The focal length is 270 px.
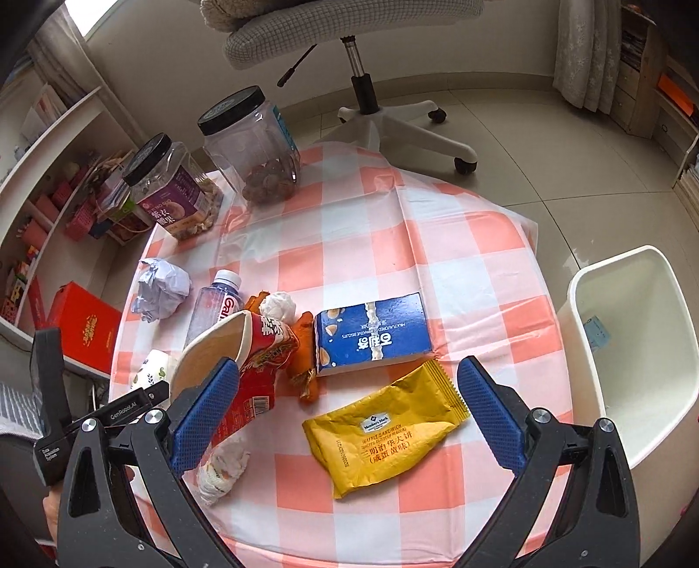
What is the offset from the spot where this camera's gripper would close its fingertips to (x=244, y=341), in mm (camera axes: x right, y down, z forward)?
(-59, -6, 9)

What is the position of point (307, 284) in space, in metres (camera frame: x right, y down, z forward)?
(-0.045, -0.001, 0.282)

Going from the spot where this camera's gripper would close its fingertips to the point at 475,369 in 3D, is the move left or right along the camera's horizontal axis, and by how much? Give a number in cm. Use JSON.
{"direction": "right", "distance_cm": 4.9}

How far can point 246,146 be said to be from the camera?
0.280m

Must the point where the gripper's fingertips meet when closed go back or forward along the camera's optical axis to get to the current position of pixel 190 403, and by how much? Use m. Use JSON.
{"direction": "back", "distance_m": 0.053}

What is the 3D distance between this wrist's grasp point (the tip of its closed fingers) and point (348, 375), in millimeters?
104

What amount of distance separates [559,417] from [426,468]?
0.122 metres

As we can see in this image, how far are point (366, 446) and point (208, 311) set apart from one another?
193 mm

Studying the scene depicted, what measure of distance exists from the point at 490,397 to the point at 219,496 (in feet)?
0.854

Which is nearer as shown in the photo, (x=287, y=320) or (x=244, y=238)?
(x=287, y=320)

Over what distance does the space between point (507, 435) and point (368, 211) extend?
27.6 centimetres

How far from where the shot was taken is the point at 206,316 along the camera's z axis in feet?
0.788

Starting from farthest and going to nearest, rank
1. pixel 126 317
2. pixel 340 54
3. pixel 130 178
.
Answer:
pixel 340 54 → pixel 126 317 → pixel 130 178

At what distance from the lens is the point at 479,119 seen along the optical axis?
75.2 centimetres

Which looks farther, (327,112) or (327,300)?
(327,112)

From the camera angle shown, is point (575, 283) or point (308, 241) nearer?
point (575, 283)

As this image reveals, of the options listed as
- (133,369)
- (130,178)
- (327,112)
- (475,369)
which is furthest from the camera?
(327,112)

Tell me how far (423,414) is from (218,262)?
1.003 feet

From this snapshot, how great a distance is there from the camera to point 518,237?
243 mm

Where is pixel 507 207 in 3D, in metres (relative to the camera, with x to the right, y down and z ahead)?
(0.386, -0.191, 0.560)

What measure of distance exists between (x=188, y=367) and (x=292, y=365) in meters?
0.096

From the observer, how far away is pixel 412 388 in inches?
7.58

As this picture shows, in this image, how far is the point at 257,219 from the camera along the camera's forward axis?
1.152 feet

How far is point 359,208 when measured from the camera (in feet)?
1.015

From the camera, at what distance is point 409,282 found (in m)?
0.251

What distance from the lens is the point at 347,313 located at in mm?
233

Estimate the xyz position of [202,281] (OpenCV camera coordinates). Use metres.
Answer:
(-0.201, -0.006, 0.330)
